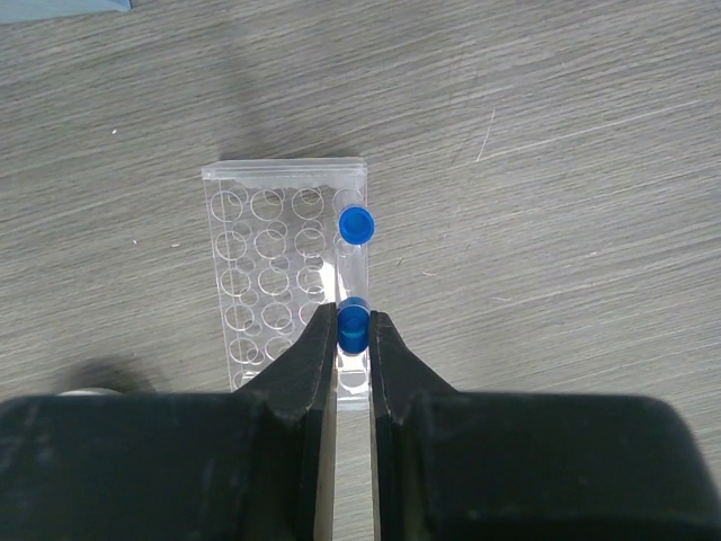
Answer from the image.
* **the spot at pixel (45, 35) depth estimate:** 20.6 cm
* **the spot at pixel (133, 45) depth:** 21.0 cm
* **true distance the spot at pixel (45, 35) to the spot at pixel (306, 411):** 23.8 cm
